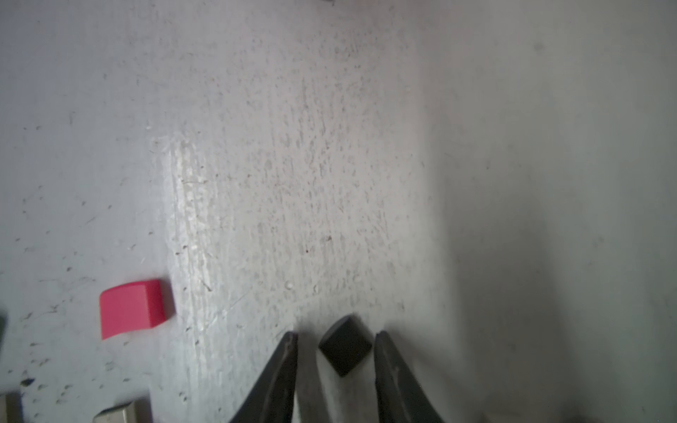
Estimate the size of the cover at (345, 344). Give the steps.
Physical span: about 2.0 cm
Edge pixels: (327, 359), (367, 329)
Span in the image = sqrt((367 - 327)^2 + (359 - 329)^2) = 50 px
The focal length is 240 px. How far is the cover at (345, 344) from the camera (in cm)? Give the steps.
Depth = focal length * physical span / span in the image = 240 * 2.0 / 50 = 9.6 cm
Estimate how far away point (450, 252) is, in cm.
10.5
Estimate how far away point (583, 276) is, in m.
0.107
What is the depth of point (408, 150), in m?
0.108
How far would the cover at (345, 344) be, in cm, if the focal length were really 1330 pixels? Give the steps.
Depth = focal length * physical span / span in the image = 1330 * 2.0 / 50 = 53.2 cm
